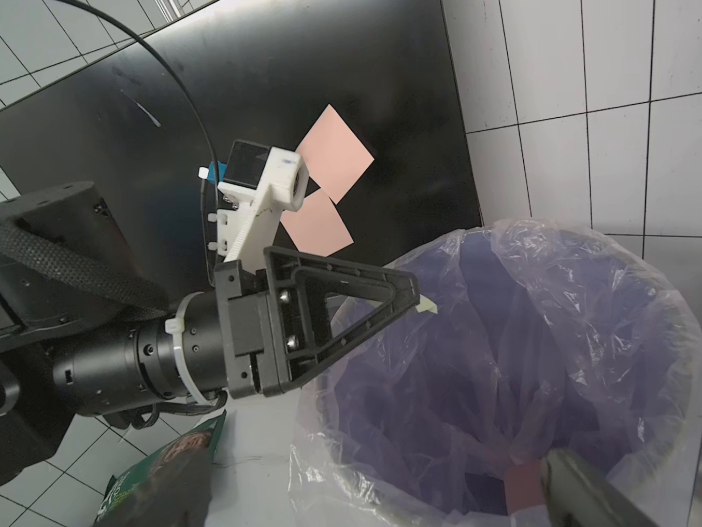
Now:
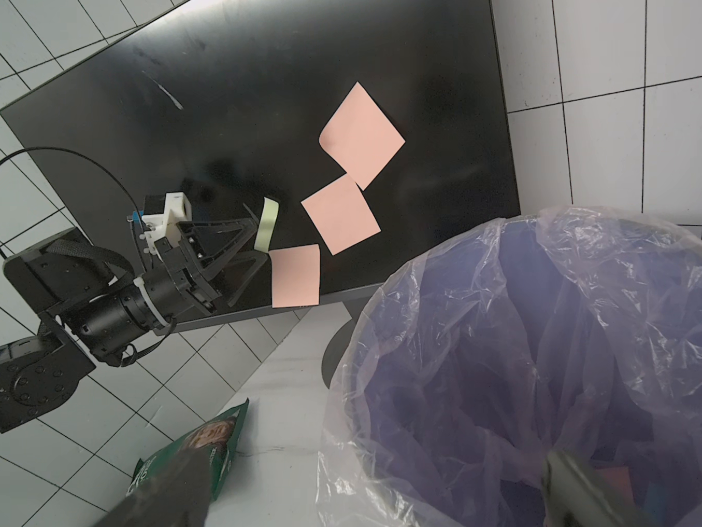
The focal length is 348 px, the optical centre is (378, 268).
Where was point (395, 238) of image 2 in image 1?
[367, 248]
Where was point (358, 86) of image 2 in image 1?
[330, 108]
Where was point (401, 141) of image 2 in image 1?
[371, 159]
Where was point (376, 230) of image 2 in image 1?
[349, 241]
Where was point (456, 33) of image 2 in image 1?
[418, 62]
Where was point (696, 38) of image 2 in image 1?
[625, 72]
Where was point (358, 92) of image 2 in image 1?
[330, 114]
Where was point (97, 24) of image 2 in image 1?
[75, 43]
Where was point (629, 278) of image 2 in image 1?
[570, 282]
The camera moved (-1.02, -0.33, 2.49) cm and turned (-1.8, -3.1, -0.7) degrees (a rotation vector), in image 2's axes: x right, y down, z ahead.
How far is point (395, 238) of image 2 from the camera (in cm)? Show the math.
Same point in image 1: (367, 248)
Lens distortion: small
Corrected for the turn = (367, 248) rotated by (1.8, 3.1, 0.7) degrees = (386, 237)
Shift in x = 386 − 395 = -9 px, too small to triangulate
Depth ≈ 44.5 cm
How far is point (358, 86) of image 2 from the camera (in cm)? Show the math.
Same point in image 1: (330, 108)
Lens distortion: small, but non-square pixels can throw off triangulation
Depth ≈ 36.3 cm
